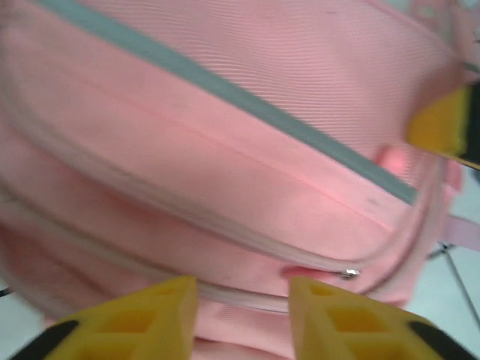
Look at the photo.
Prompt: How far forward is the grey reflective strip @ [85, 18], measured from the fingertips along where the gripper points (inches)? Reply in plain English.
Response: In the gripper's forward direction, the gap from the tips to the grey reflective strip @ [85, 18] measures 2.7 inches.

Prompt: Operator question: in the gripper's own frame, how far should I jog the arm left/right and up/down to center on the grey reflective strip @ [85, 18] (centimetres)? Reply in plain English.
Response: To line the gripper up with the grey reflective strip @ [85, 18] in its own frame, it should move 6.5 centimetres left and 7.9 centimetres up.

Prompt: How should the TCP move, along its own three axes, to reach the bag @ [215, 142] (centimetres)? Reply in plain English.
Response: The fingertips will meet the bag @ [215, 142] after a gripper-frame move of 1.2 centimetres left, 3.1 centimetres up and 5.4 centimetres forward.

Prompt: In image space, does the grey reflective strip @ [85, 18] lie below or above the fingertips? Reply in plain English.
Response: In the photo, the grey reflective strip @ [85, 18] is above the fingertips.

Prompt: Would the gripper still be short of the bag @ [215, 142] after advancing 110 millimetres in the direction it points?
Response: No.

